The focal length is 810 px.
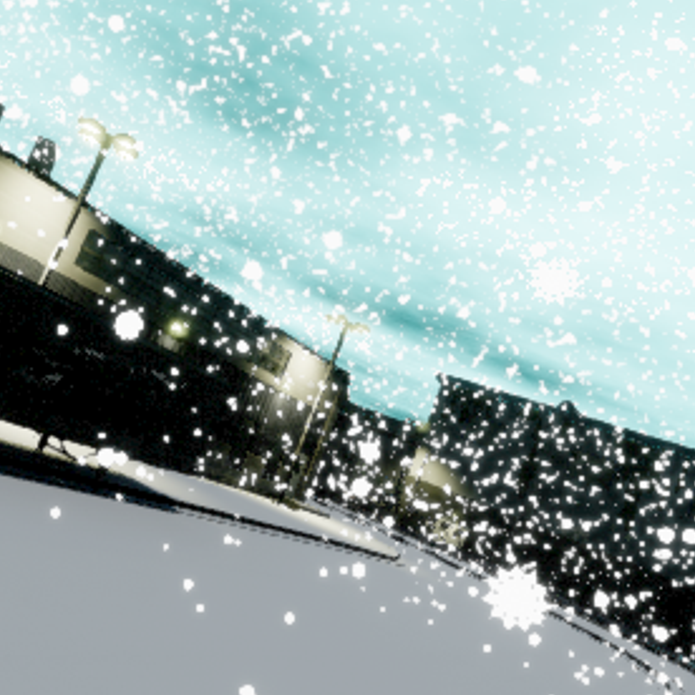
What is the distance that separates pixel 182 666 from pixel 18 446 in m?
11.8

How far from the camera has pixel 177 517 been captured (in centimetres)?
2167

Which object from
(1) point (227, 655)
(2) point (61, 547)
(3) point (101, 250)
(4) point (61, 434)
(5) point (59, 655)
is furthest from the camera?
(3) point (101, 250)

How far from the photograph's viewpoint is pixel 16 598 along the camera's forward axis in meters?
9.23

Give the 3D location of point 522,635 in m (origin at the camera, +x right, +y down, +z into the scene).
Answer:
(5.64, 9.70, 30.27)

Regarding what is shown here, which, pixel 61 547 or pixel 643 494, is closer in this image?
pixel 61 547

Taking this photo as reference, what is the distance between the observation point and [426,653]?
59.3 ft

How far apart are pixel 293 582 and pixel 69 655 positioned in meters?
11.5

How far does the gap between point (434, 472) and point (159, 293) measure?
55.2m

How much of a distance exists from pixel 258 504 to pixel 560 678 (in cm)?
1368

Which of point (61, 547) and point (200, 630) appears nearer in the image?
point (200, 630)

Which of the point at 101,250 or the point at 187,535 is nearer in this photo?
the point at 187,535

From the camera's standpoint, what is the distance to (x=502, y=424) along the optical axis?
8242 cm

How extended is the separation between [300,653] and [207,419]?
33.9 ft

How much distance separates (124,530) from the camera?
54.0 ft

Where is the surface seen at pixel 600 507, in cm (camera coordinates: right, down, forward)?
(2125, 1348, 7697)

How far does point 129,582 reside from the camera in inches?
488

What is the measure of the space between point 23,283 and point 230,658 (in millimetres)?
8603

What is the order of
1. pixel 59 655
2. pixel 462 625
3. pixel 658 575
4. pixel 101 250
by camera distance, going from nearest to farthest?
pixel 59 655, pixel 462 625, pixel 101 250, pixel 658 575

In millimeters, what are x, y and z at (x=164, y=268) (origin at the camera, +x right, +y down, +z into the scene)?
(-7685, -3319, 32282)

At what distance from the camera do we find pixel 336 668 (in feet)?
42.9

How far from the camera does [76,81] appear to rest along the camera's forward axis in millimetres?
4905

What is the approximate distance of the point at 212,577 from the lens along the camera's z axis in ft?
51.5
